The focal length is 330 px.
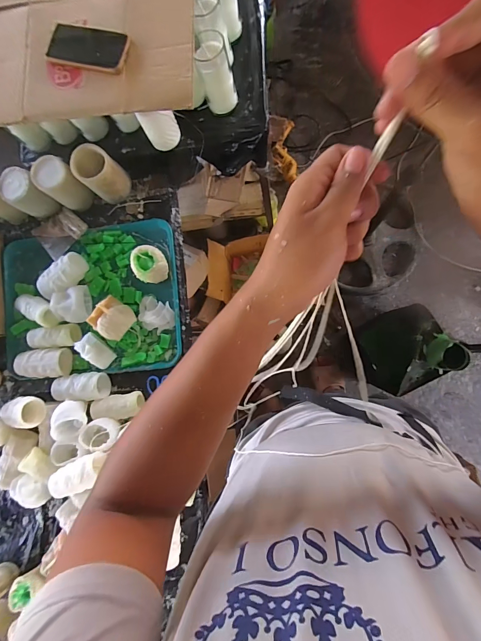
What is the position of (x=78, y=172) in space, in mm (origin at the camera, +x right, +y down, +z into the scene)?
(-348, -318, 700)

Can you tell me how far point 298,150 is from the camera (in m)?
1.446

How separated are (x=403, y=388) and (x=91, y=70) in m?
1.111

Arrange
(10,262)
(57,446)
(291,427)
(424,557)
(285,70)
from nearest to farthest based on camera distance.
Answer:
(424,557), (291,427), (57,446), (10,262), (285,70)

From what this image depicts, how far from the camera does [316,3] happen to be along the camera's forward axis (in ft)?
4.848

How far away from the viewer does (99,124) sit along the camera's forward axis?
2.436ft

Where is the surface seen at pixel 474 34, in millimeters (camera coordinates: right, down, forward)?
(125, -153, 175)

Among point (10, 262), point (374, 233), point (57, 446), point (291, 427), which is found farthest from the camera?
point (374, 233)

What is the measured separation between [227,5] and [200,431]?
32.85 inches

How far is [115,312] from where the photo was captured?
2.330ft

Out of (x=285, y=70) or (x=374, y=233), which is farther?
(x=285, y=70)

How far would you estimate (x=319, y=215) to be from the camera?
220 millimetres

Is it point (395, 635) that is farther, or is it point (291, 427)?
point (291, 427)

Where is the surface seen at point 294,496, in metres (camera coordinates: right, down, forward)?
(0.051, 0.168, 0.312)

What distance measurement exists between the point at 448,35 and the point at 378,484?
1.079ft

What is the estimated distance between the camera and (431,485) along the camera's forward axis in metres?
0.313

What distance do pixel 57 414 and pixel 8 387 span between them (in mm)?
217

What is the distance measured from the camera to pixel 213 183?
41.90 inches

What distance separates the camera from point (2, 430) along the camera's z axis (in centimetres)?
72.3

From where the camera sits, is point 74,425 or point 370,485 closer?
point 370,485

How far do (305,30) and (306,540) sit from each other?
193.8 cm

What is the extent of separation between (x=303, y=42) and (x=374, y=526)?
188.1 cm

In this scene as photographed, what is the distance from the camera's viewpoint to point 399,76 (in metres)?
0.190
